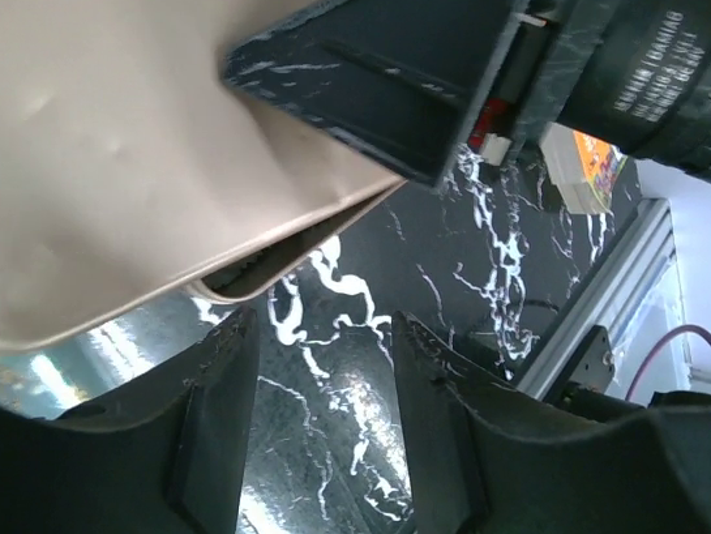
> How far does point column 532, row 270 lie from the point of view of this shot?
43cm.
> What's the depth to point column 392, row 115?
15cm.
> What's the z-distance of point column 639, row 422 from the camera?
4cm.
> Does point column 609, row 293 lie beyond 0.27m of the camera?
Yes.
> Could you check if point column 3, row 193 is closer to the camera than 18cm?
Yes.
